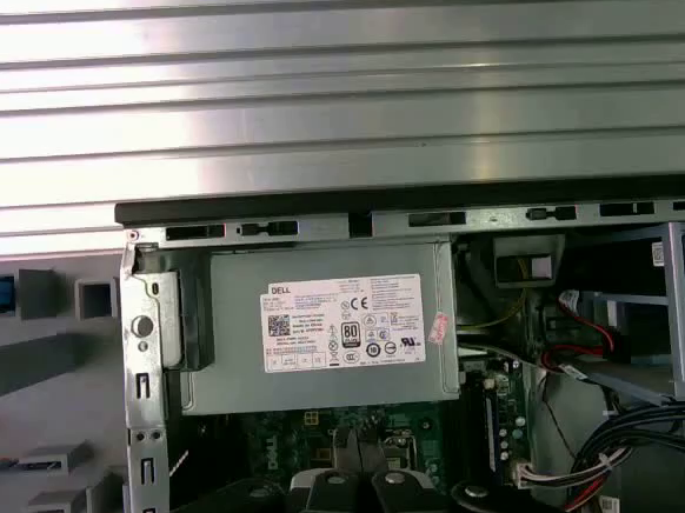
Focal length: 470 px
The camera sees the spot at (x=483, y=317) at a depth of 0.38 m.
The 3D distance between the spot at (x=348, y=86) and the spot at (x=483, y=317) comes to 0.22 m.
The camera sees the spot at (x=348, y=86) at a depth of 0.39 m.
